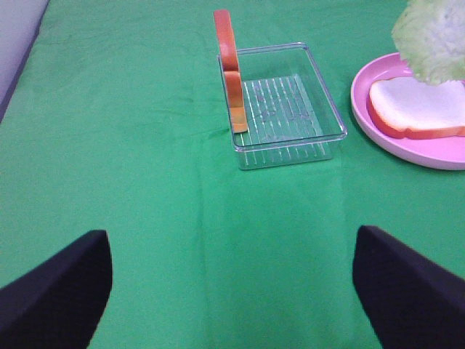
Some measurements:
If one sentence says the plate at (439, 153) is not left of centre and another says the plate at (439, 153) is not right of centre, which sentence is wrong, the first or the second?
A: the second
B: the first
A: the second
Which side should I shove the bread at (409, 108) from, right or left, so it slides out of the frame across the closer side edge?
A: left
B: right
A: left
